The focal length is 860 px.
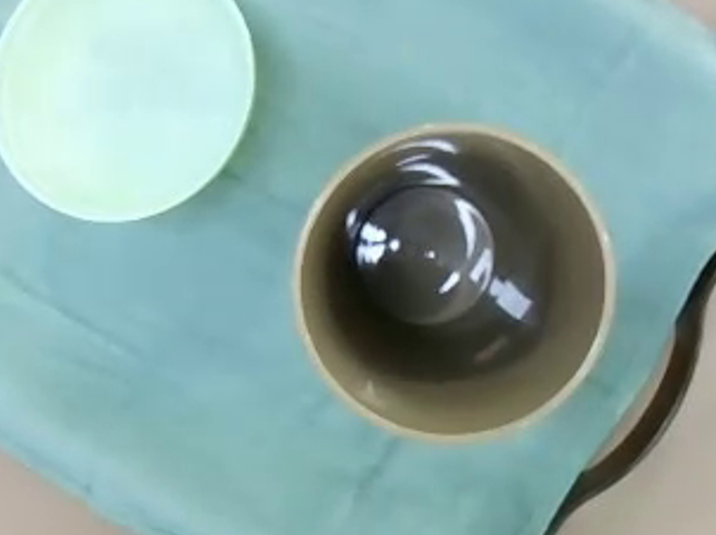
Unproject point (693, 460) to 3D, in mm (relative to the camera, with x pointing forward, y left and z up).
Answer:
(391, -164, -92)

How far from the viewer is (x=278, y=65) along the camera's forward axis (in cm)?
37.4

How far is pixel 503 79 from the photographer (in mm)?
374

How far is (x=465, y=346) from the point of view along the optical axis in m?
0.33

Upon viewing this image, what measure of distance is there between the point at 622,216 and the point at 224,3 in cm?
19.6

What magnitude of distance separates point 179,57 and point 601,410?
24.2cm

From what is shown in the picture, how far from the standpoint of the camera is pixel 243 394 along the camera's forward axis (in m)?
0.39

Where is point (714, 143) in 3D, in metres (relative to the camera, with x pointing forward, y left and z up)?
(0.364, -0.159, 0.060)

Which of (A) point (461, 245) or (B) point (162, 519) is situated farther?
(B) point (162, 519)

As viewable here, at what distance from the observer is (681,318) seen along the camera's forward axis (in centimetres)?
36.8

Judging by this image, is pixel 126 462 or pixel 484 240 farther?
pixel 126 462

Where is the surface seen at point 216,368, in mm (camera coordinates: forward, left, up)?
(389, 65, -45)

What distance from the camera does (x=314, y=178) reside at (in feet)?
1.24

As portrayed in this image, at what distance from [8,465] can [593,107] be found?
33.3 centimetres

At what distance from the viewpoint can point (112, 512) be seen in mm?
402

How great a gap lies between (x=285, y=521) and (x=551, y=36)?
253 mm

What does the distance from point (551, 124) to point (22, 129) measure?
0.23m

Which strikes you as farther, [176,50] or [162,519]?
[162,519]

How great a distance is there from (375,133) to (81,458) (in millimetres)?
205

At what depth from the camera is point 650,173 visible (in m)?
0.37

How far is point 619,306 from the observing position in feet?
1.25
